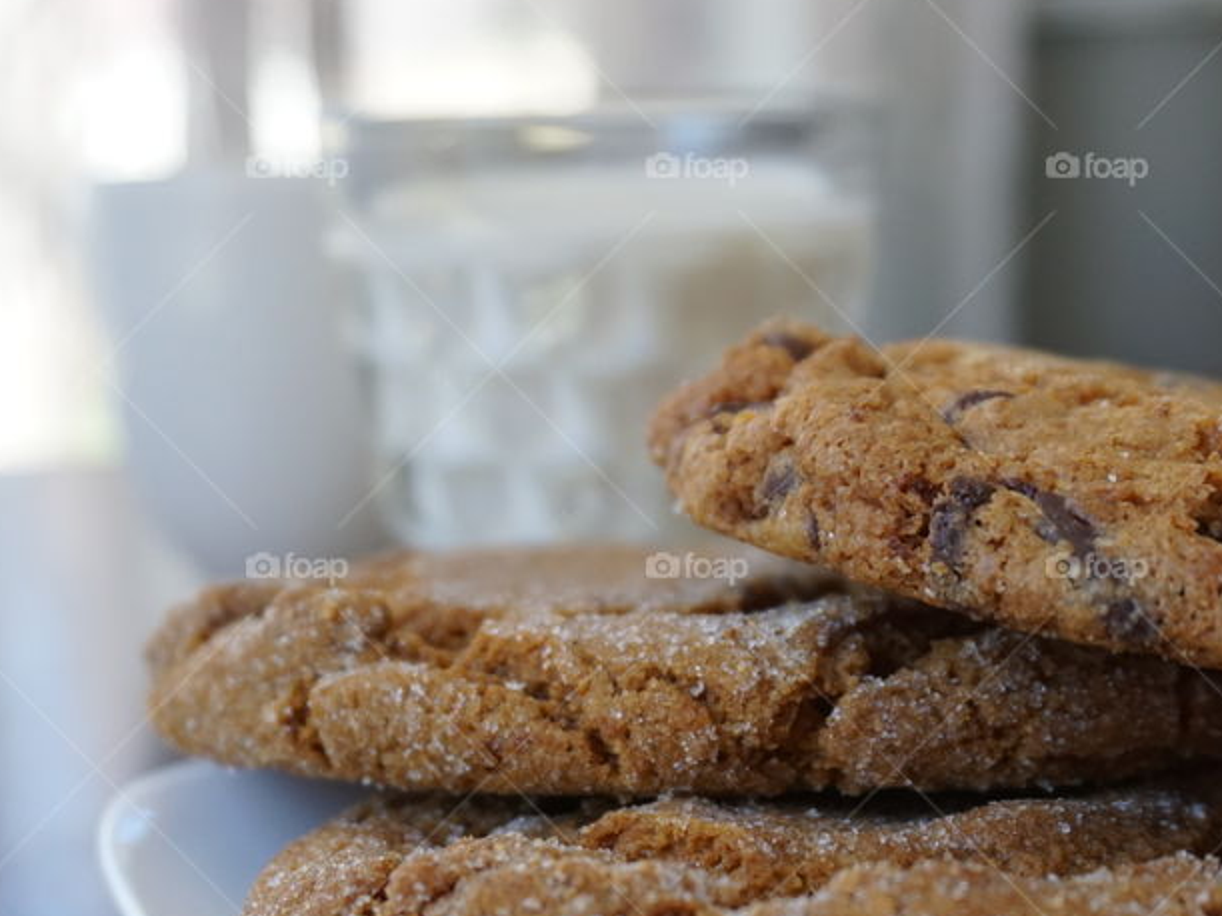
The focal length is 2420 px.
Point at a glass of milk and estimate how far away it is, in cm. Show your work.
Pixel: (577, 293)
Edge pixels: (373, 421), (865, 121)
Apparent size = √((865 − 373)² + (421 − 121)²) = 576 px
True size ≈ 9.5 cm
Depth = focal length × true size ÷ apparent size = 2420 × 9.5 ÷ 576 = 39.9 cm
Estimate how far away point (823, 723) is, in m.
0.251
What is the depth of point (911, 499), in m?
0.244
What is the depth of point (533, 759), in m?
0.249
